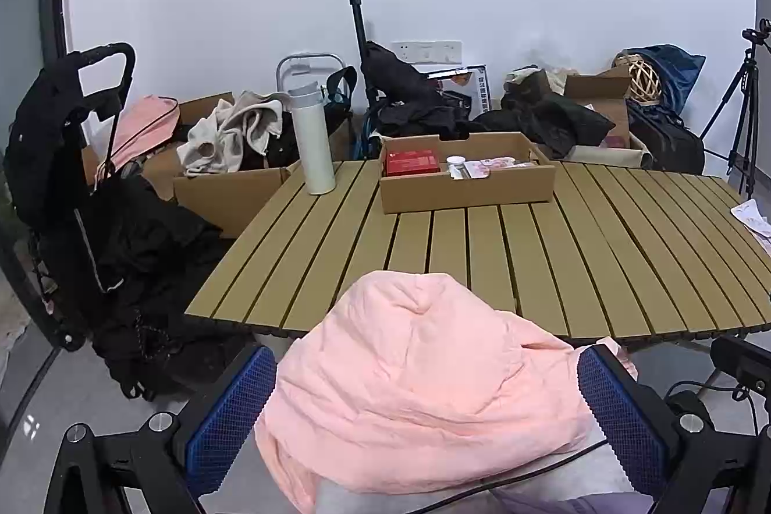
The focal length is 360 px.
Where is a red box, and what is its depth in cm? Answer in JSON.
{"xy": [414, 162], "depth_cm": 71.1}
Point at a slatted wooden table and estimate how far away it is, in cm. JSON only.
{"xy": [603, 251], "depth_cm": 51.2}
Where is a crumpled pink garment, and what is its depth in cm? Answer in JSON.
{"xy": [428, 379], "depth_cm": 28.9}
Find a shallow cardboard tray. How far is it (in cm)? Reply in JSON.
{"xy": [463, 201], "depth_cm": 62.0}
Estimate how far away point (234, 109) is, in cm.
85.9
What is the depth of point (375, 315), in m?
0.344
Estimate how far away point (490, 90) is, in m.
1.208
